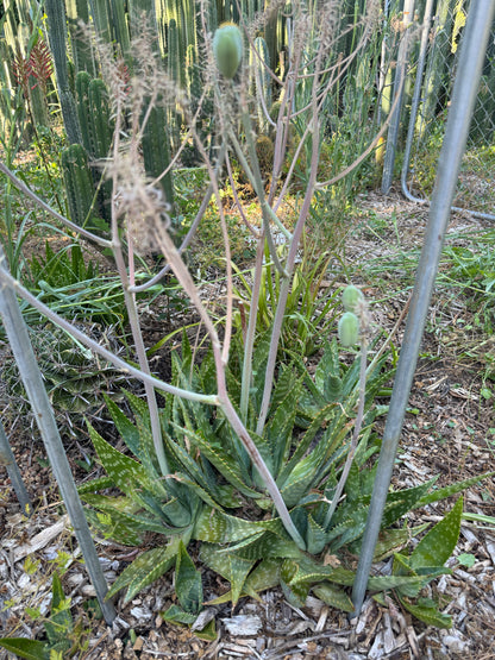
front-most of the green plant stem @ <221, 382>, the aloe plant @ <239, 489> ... The green plant stem.
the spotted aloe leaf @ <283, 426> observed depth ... 100.4 centimeters.
